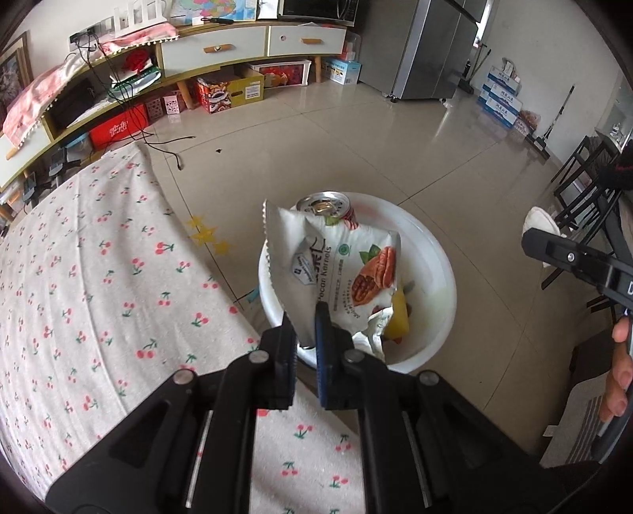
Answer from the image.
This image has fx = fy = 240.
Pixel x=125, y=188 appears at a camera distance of 8.4 in.
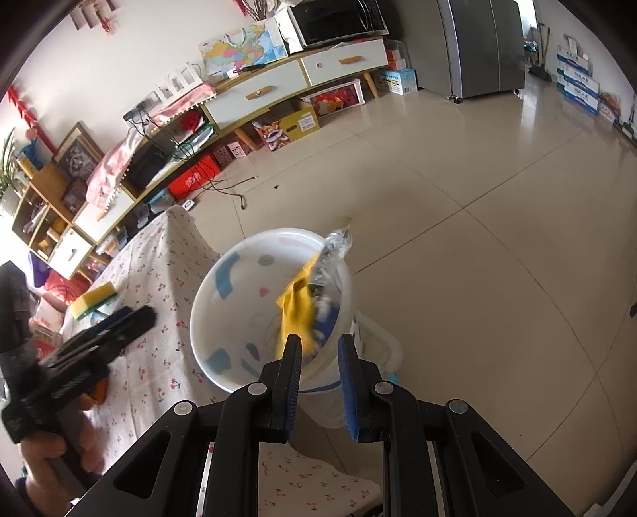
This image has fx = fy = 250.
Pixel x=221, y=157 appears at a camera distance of 42.4 in.
